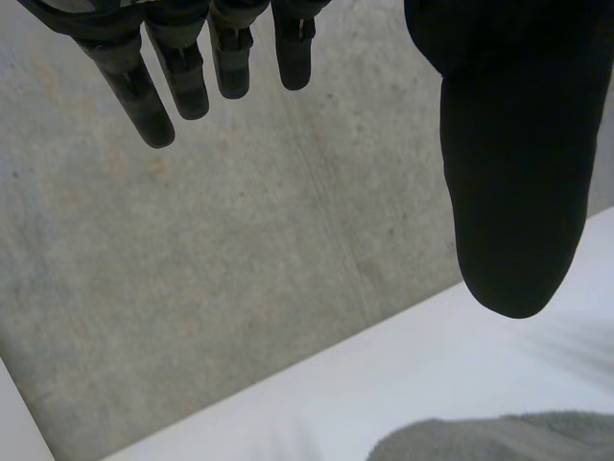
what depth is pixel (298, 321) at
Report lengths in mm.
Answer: 681 mm
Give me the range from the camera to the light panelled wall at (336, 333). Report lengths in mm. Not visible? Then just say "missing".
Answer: missing
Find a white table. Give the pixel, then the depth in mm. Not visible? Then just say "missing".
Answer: (385, 383), 528 mm
